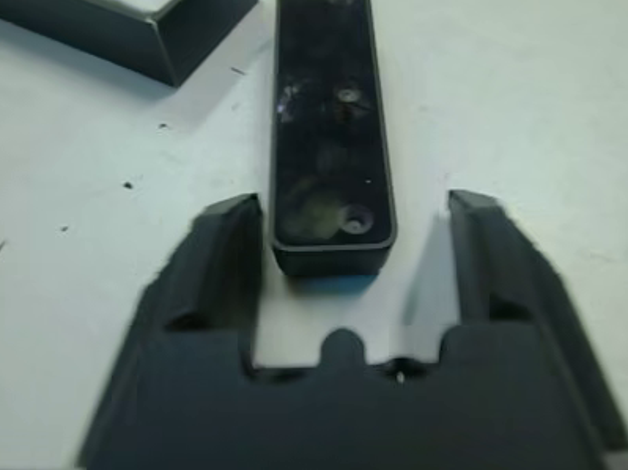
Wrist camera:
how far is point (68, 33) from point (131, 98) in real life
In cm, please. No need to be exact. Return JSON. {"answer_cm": 3}
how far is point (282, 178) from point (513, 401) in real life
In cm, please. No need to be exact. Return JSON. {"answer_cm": 7}
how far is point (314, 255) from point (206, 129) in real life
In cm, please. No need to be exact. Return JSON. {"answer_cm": 6}
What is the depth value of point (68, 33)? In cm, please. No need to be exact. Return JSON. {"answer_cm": 14}
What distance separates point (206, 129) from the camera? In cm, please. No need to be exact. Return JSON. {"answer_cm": 13}
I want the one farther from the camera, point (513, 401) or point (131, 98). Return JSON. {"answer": "point (131, 98)"}
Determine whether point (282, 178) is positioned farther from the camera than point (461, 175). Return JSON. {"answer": false}
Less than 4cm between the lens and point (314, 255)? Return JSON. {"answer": false}
